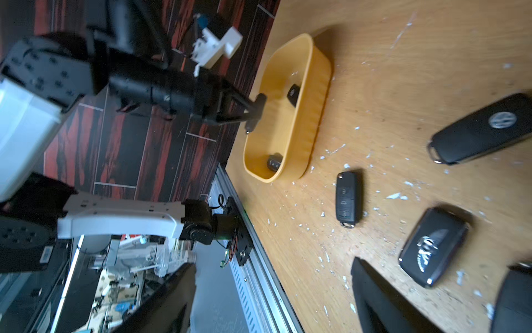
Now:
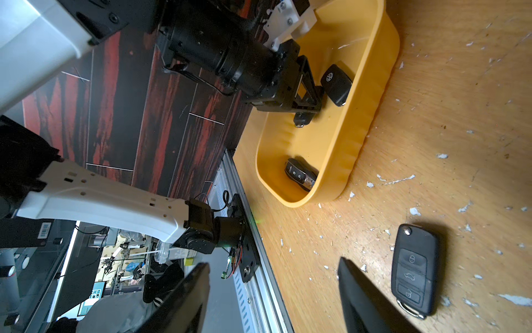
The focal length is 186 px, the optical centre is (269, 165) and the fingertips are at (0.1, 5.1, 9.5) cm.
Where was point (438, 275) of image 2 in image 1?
[358, 196]
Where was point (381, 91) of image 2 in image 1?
[323, 97]
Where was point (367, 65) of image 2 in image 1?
[308, 80]
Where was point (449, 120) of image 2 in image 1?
[358, 106]
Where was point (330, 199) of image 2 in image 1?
[299, 176]
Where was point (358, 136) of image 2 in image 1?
[311, 128]
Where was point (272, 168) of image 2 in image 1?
[257, 164]
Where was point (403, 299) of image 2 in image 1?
[342, 219]
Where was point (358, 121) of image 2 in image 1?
[308, 118]
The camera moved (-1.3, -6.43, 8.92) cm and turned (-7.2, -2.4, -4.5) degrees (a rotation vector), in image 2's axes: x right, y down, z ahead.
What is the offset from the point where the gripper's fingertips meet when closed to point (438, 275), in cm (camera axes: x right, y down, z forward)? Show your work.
In image 1: (358, 196)
Lens distortion: small
With the camera's turn undone = (358, 196) rotated by (7.2, 2.4, 4.5) degrees = (364, 180)
Shift in y = 180 - 275 = -95 px
Pixels from centre = 180 - 165 = 15 px
Depth = (focal length × move down - pixels from centre × move ahead) / shift = (186 × (-6.43) - 15 × 8.92) / (-95) = (-1195.98 - 133.8) / (-95) = -1329.78 / (-95) = 14.0 cm
Right of the camera ≈ 12.8 cm
Down from the camera ≈ 7.8 cm
Offset = (right, down, depth) - fingertips = (12.8, 7.8, 14.0) - (0.1, 5.1, 9.5) = (12.7, 2.7, 4.5) cm
If I closed now, would that point be between the fingertips? no
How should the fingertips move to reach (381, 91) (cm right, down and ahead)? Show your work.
In image 1: (323, 97)
Lens distortion: small
With the camera's turn undone = (323, 97) rotated by (7.2, 2.4, 4.5) degrees = (341, 73)
Shift in x = 341 - 381 = -40 px
Pixels from centre = 341 - 269 = 72 px
Depth = (focal length × move right - pixels from centre × move ahead) / shift = (186 × (-1.3) - 72 × 8.92) / (-40) = (-241.8 - 642.24) / (-40) = -884.04 / (-40) = 22.1 cm
Right of the camera ≈ 13.4 cm
Down from the camera ≈ -8.1 cm
Offset = (right, down, depth) - fingertips = (13.4, -8.1, 22.1) - (0.1, 5.1, 9.5) = (13.3, -13.2, 12.6) cm
If I closed now, would that point be between the fingertips? no
